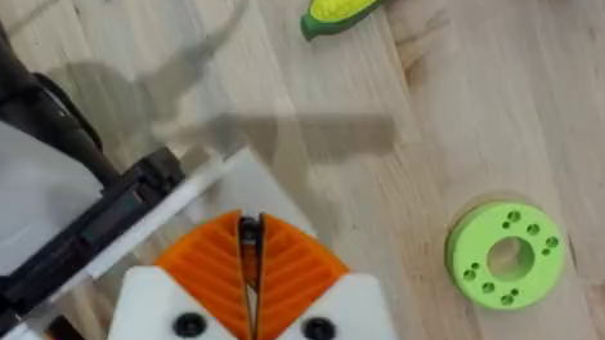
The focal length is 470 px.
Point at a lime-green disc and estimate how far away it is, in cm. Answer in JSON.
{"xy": [503, 245], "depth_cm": 39.1}
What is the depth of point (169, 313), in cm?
12.6
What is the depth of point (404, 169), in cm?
38.6
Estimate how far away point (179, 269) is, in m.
0.146
